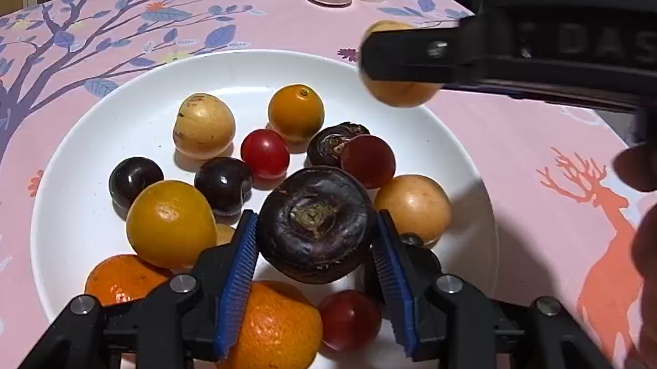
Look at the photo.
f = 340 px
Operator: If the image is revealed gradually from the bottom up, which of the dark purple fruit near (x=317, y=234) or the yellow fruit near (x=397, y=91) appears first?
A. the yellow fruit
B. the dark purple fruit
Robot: B. the dark purple fruit
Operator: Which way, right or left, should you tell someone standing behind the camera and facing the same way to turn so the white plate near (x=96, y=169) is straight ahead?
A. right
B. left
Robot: B. left
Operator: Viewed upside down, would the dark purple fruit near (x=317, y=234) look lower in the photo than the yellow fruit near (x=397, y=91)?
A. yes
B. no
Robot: B. no
